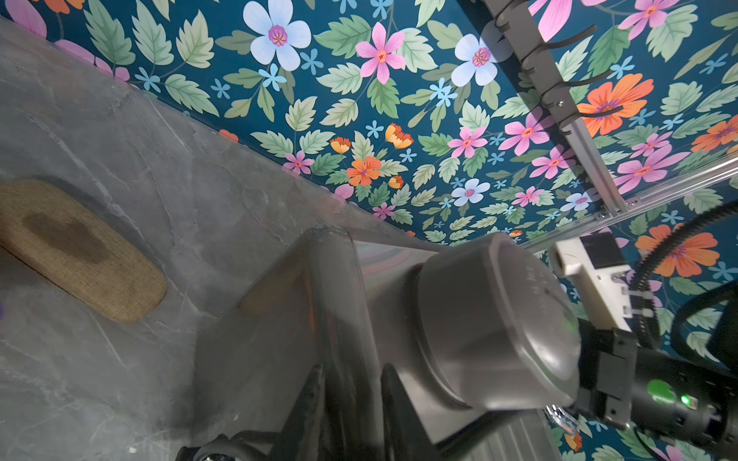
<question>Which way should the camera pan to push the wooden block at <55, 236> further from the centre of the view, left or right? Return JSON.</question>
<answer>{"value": "right"}</answer>
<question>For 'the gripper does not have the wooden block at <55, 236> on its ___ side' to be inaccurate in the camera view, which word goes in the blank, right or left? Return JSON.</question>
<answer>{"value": "left"}</answer>
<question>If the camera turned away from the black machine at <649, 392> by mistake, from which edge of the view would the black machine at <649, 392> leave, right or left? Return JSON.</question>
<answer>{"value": "right"}</answer>
